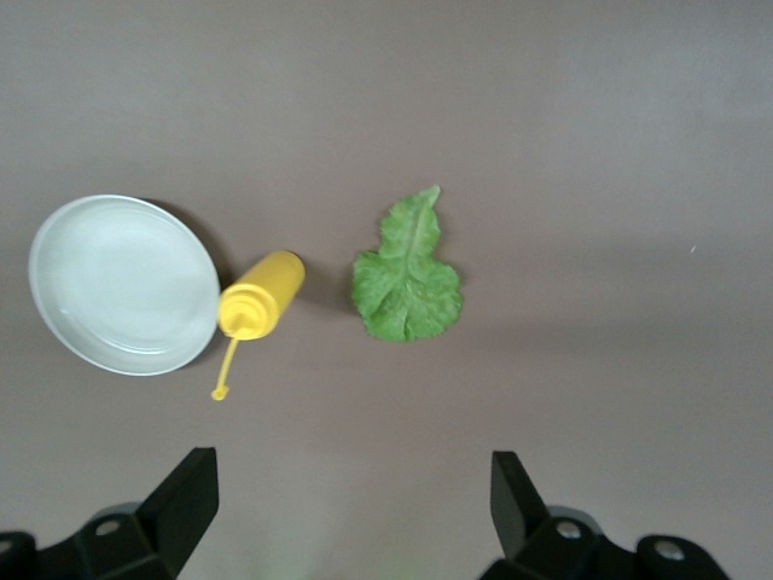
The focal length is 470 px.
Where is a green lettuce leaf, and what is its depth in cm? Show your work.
Position in the image: (406, 295)
Edge pixels: (390, 215), (417, 337)
Size in the image = sqrt((417 - 390)**2 + (337 - 215)**2) = 125 px
Real size ~ 13.7 cm
Distance from the camera = focal length * real size / size in the image = 470 * 13.7 / 125 = 51.5 cm
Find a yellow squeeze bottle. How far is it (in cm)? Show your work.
Position in the image: (254, 302)
Edge pixels: (220, 302), (266, 335)
Size in the image = sqrt((266 - 220)**2 + (335 - 302)**2) = 57 px
Real size ~ 4.3 cm
Distance from the camera = focal length * real size / size in the image = 470 * 4.3 / 57 = 35.5 cm
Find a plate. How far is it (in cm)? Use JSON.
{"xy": [125, 283], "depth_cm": 50.7}
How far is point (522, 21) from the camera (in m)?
0.430
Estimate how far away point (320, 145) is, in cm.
46.6
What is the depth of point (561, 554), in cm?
9.6
